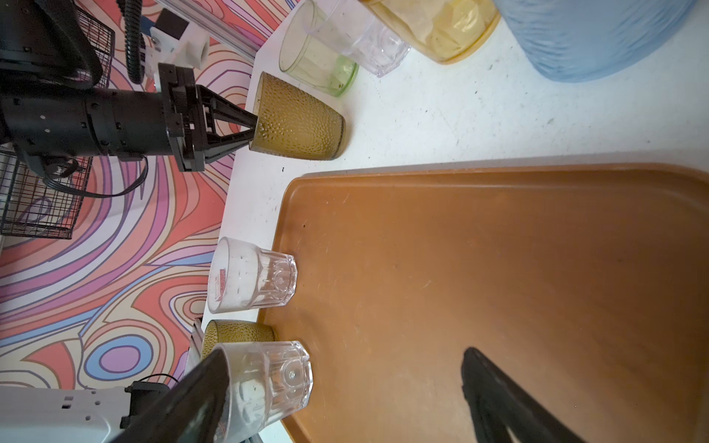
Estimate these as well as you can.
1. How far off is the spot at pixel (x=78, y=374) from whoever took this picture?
~21.2 inches.
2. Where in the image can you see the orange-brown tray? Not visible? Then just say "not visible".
(x=499, y=268)
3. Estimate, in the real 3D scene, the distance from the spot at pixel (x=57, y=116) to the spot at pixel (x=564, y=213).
~14.6 inches.
